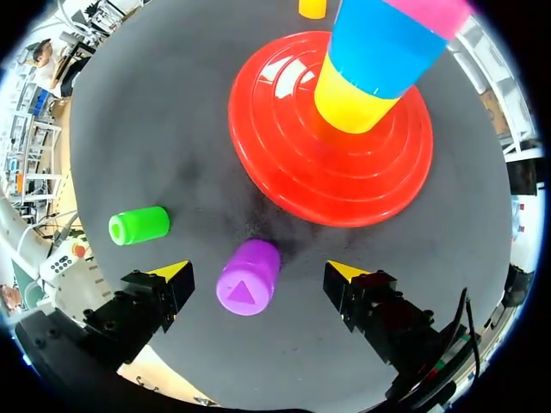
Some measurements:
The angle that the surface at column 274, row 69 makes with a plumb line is 89°.
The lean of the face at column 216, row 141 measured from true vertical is 90°.
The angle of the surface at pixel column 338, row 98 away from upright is 4°.
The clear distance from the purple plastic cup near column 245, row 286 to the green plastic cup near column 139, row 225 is 7.0 centimetres.
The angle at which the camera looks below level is 84°.
